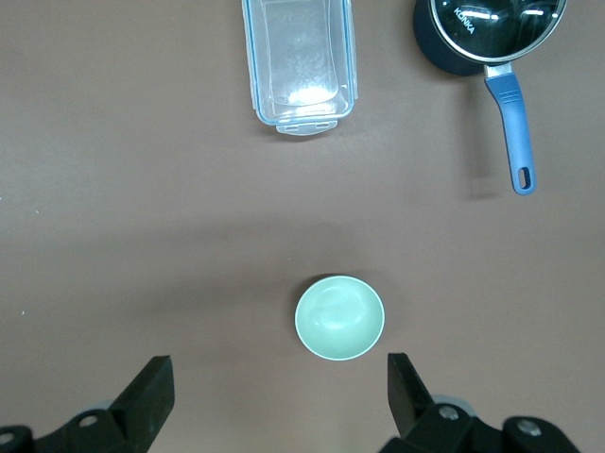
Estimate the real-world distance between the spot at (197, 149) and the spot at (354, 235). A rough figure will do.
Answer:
About 278 mm.
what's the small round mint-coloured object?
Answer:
Bowl
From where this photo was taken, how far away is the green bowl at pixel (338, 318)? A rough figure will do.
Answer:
Roughly 595 mm from the viewpoint.
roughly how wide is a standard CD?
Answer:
About 12 cm
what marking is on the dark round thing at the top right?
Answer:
White lettering
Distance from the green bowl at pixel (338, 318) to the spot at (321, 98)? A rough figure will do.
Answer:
About 340 mm apart.
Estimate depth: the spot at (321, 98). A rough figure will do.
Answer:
489 mm, roughly.
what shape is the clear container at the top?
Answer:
It's a rectangle with rounded corners.
